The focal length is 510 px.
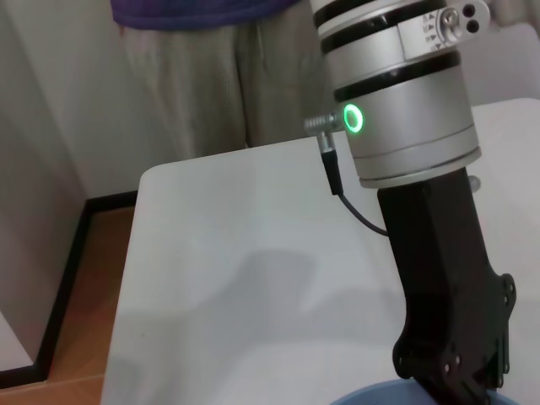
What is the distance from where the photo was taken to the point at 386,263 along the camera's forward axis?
0.49 metres

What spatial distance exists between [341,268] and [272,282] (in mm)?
69

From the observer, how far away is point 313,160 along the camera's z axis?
66.3cm

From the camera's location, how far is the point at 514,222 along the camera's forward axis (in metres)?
0.52

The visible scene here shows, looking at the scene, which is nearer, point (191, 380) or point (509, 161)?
point (191, 380)

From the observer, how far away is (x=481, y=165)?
60.8 cm

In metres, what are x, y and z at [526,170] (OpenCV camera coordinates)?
(0.285, -0.038, 0.588)

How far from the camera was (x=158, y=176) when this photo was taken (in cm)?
68.4

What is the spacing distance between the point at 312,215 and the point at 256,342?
178 mm

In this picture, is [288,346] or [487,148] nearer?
[288,346]

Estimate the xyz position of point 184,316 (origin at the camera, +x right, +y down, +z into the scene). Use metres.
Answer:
(-0.085, 0.105, 0.475)

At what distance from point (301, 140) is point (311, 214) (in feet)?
0.57

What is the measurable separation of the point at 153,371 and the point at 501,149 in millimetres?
472

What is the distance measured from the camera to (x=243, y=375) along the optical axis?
414 millimetres

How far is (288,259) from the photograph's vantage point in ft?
1.70

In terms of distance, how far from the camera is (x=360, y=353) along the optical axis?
415mm

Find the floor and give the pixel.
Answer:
(85, 279)

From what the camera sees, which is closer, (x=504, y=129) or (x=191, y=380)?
(x=191, y=380)
